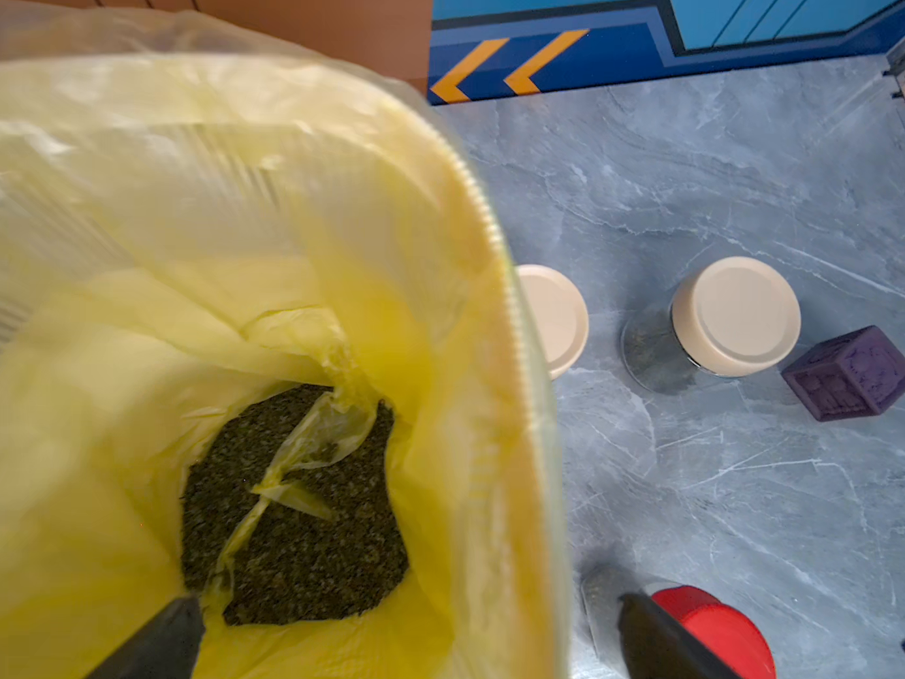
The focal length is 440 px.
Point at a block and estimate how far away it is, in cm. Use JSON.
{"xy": [851, 377], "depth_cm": 37.5}
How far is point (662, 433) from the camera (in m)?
0.418
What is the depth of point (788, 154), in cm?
48.2
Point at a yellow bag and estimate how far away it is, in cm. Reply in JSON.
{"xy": [106, 244], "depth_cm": 18.0}
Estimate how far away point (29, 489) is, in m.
0.219
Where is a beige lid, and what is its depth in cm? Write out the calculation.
Pixel: (737, 309)
Endpoints: (685, 349), (789, 285)
Apparent span = √((789 − 685)² + (349 − 285)²) = 122 px
Physical span ≈ 8.7 cm
Depth = focal length × physical span ÷ apparent span = 440 × 8.7 ÷ 122 = 31.4 cm
